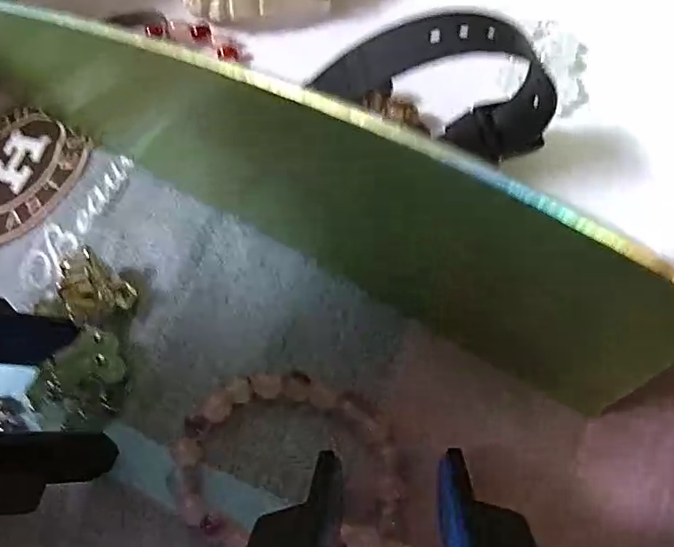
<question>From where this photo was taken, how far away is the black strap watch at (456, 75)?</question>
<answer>18.1 centimetres.</answer>
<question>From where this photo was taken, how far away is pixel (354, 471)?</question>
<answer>12.9 centimetres.</answer>
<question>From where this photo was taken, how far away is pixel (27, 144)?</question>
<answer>20.1 centimetres.</answer>
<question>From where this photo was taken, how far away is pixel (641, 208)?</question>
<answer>14.9 centimetres.</answer>
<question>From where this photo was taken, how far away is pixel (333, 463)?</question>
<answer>10.9 centimetres.</answer>
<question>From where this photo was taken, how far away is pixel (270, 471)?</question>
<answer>13.2 centimetres.</answer>
